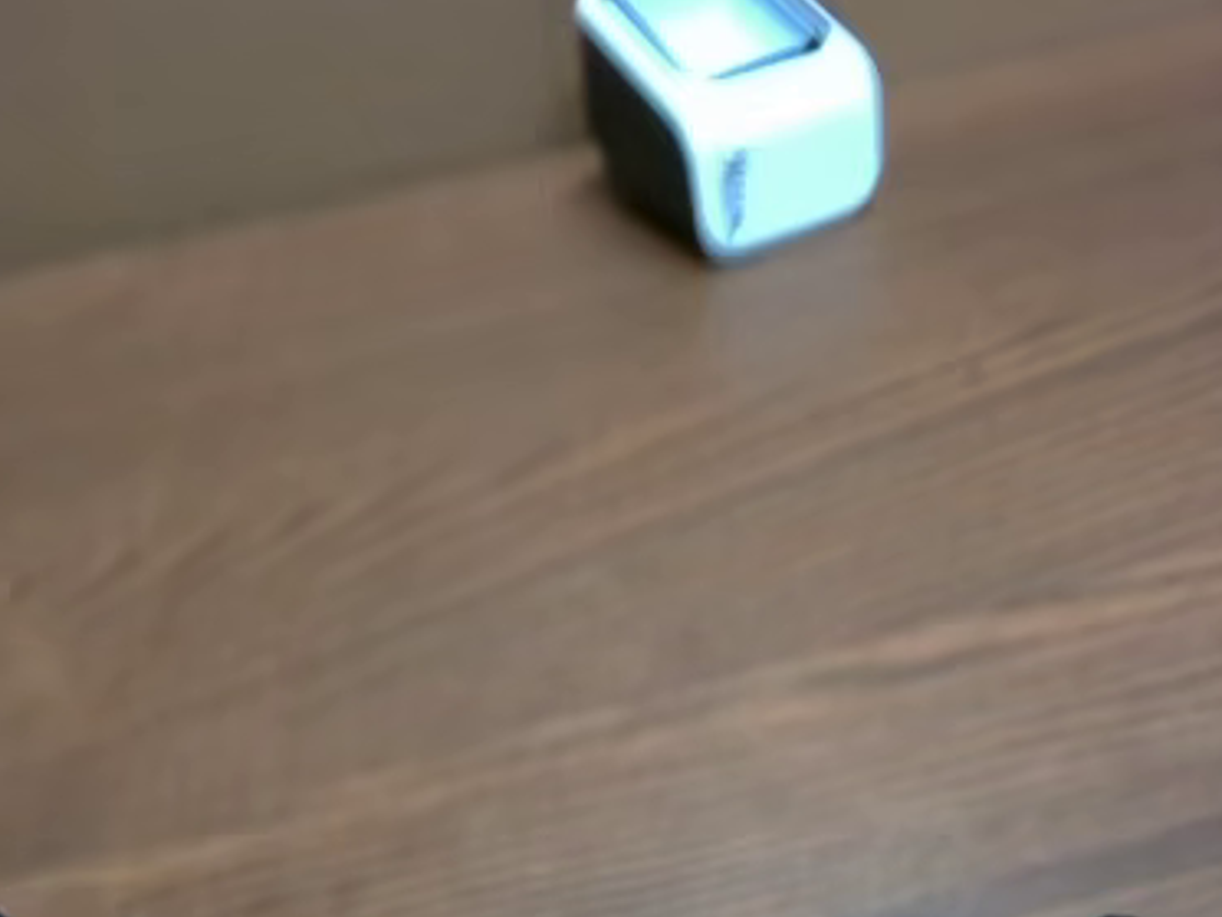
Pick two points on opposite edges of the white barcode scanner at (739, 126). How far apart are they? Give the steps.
Real size: about 12.5 cm
Opposite edges: (592, 126), (885, 126)
Apparent size = 885 - 592 = 293 px
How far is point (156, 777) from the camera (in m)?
0.28
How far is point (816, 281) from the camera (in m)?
0.42
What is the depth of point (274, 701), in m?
0.29
